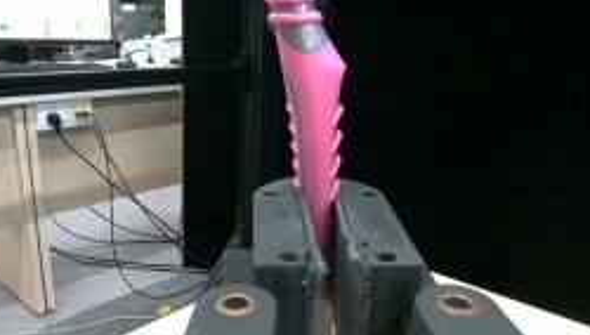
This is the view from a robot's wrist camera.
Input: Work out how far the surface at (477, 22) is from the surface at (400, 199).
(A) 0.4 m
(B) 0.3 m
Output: A
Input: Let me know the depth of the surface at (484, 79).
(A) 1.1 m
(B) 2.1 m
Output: A
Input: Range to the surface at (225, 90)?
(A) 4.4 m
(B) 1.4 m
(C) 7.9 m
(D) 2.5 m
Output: B
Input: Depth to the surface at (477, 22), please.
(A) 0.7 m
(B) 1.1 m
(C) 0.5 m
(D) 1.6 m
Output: B
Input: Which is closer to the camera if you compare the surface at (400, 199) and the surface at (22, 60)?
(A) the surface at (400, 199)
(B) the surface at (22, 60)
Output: A
